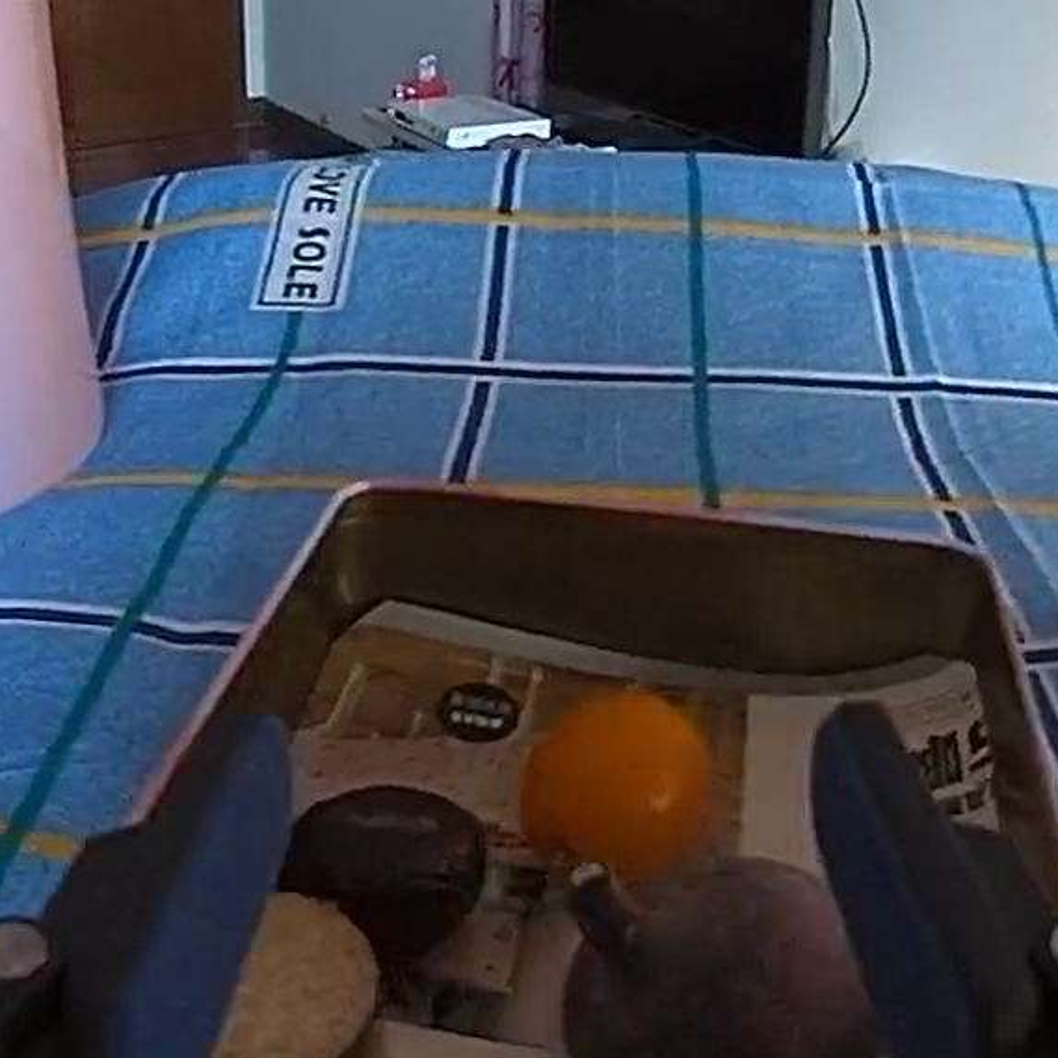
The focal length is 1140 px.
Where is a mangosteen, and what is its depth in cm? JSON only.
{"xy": [720, 1001], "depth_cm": 13.9}
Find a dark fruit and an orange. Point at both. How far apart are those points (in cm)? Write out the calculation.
Dark fruit: pixel (385, 852), depth ~ 18.7 cm
Orange: pixel (618, 781), depth ~ 20.0 cm
Difference in the image plane ~ 4.2 cm
Depth difference = 20.0 - 18.7 = 1.3 cm
Distance = sqrt(difference in the image plane**2 + depth difference**2) = sqrt(4.2**2 + 1.3**2) = 4.4 cm
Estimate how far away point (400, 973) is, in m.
0.189
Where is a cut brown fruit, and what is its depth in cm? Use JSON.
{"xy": [296, 1019], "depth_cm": 14.8}
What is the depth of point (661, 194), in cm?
46.8
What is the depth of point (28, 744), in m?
0.235
